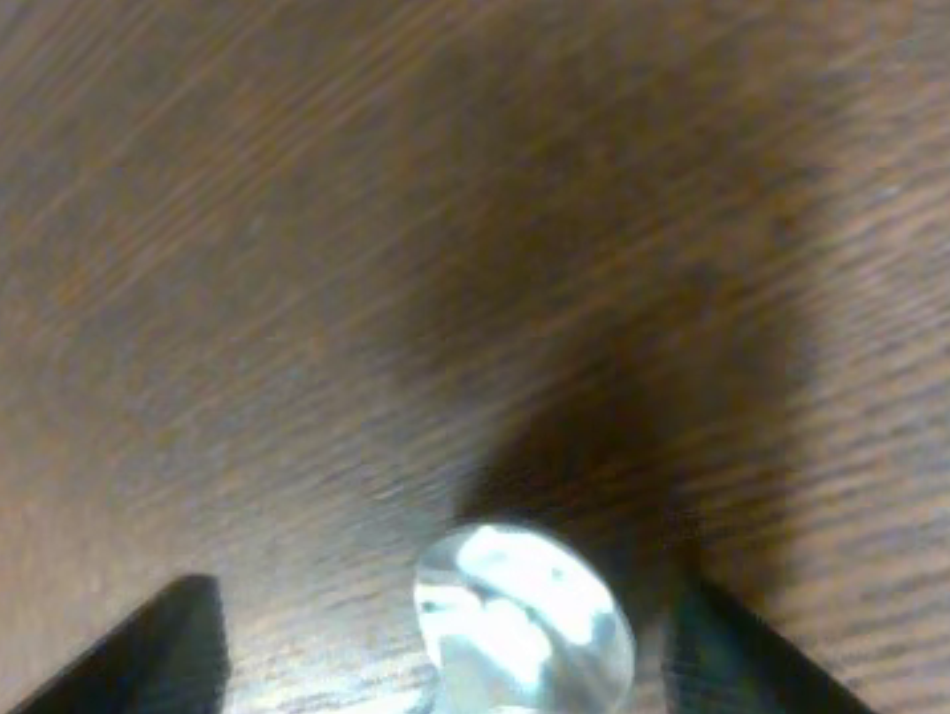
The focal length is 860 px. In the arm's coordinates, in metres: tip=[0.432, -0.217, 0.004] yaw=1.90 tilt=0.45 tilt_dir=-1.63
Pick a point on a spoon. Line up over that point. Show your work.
Spoon: at (518, 614)
Spot straight below the gripper: (446, 605)
Error right in the image ≈ 0.009 m
Error up in the image ≈ 0.002 m
Image right, in the arm's axes = (cos(yaw), sin(yaw)) = (cos(1.90), sin(1.90)) = (-0.323, 0.946)
Image up, in the arm's axes = (-sin(yaw), cos(yaw)) = (-0.946, -0.323)
Move = error right · image right + error up · image up = 0.009 · (-0.323, 0.946) + 0.002 · (-0.946, -0.323) = (-0.005, 0.008) m
Target = tip + move = (0.432, -0.217) + (-0.005, 0.008) = (0.427, -0.209) m
Distance to move = √((-0.005)² + 0.008²) = 0.009 m
Lined up already (within 0.02 m)? 0.009 < 0.02, so yes
